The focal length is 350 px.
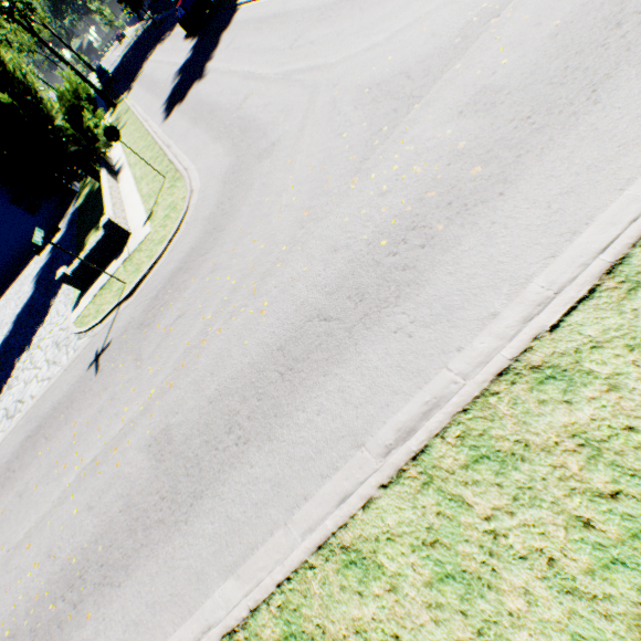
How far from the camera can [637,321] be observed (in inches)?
125

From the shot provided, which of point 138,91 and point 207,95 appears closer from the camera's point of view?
point 207,95

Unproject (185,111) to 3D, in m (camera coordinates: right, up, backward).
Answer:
(-6.48, 10.00, -16.87)

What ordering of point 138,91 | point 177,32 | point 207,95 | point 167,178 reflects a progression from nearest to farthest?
1. point 167,178
2. point 207,95
3. point 138,91
4. point 177,32

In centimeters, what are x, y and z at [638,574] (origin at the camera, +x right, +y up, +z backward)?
(225, -180, -252)

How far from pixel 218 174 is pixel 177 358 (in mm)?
6213

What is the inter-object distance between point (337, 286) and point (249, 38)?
54.1 feet

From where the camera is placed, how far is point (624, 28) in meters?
4.77

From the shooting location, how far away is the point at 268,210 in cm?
799

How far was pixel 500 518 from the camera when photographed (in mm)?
3093

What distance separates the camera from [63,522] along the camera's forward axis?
7.09 metres

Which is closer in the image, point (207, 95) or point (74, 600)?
point (74, 600)

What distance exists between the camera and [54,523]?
7256 millimetres

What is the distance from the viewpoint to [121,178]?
1781 cm

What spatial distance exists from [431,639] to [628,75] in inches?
259

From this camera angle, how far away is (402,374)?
436 centimetres

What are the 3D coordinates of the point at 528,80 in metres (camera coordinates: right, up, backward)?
(3.12, 3.60, -5.32)

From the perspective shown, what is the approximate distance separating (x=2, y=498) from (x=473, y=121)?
44.9 ft

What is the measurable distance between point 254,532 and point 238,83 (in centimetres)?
1540

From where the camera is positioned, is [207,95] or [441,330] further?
[207,95]

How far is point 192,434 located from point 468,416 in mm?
4539

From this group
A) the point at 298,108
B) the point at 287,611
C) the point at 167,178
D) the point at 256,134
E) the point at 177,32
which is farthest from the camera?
the point at 177,32

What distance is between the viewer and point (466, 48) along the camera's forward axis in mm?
6528
